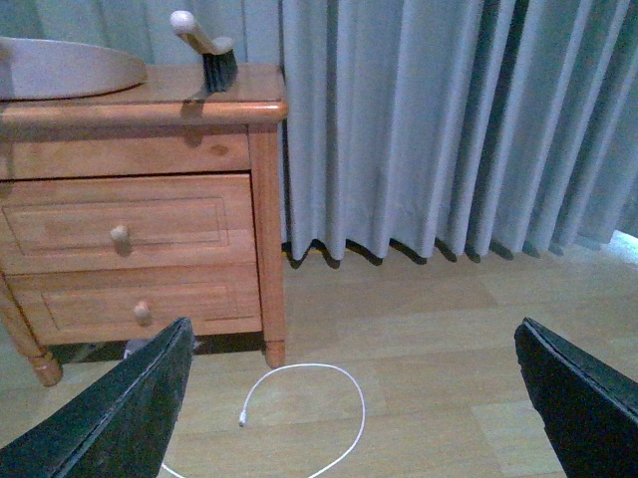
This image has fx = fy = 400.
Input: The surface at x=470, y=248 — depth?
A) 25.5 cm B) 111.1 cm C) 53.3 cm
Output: B
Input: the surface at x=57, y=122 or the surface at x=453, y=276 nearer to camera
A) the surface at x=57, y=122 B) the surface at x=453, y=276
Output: A
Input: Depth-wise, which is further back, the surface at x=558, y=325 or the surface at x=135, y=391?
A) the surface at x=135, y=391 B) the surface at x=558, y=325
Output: B
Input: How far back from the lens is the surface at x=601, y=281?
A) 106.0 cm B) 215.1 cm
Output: A
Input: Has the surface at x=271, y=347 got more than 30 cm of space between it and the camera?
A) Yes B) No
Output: A
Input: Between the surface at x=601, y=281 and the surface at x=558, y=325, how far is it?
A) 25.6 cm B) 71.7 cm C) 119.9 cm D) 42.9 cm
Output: A
